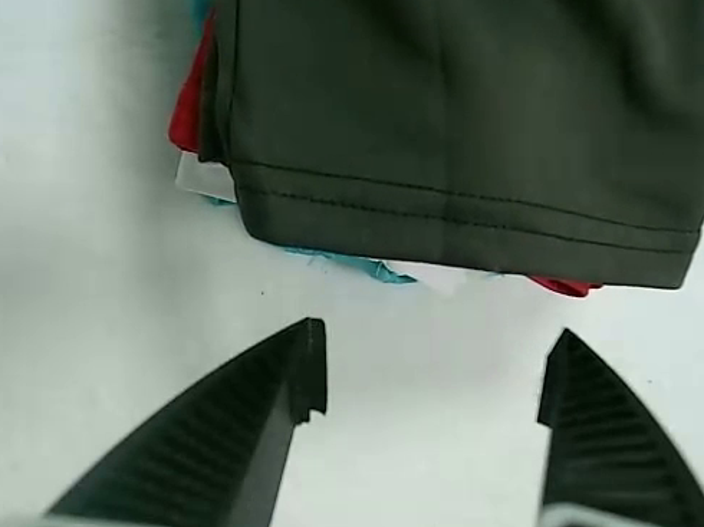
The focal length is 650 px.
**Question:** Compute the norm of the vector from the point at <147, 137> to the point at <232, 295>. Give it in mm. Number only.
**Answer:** 62

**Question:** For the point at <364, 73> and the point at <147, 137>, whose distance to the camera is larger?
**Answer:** point at <147, 137>

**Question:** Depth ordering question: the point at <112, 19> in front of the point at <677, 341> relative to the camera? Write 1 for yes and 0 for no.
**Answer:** 1

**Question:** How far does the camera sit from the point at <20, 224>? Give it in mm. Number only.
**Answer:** 217

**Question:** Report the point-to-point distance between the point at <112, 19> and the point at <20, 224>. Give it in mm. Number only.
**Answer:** 76

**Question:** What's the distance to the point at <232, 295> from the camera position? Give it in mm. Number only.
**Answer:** 229

